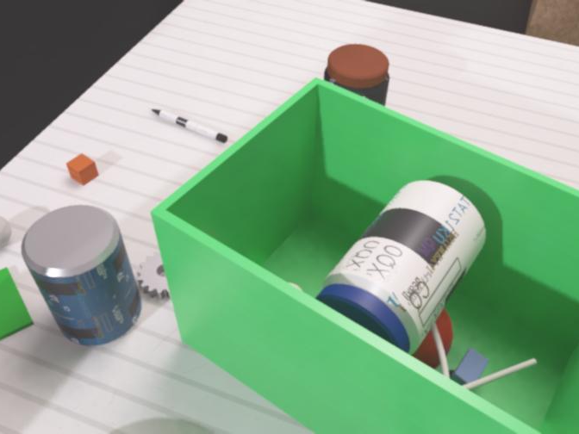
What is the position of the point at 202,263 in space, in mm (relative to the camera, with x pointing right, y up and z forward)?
(-60, -32, 403)

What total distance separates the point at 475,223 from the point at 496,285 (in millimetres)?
117

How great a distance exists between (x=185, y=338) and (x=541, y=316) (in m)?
0.315

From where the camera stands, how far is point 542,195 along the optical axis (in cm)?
43.4

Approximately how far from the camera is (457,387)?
31.6 centimetres

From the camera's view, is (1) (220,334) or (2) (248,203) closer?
(1) (220,334)

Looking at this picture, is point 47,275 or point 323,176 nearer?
point 47,275

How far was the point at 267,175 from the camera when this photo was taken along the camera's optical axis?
0.505 m

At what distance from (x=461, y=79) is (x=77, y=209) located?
0.556m

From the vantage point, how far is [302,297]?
0.355 metres

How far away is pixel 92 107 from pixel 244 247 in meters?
0.347

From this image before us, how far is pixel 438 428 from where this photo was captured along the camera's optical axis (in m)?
0.346

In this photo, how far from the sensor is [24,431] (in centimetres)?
47.1

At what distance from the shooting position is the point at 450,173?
47.6cm

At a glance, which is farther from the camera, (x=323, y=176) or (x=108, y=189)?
(x=108, y=189)

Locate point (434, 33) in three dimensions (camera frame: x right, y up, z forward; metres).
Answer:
(0.222, 0.282, 0.889)

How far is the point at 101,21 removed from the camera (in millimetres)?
2430
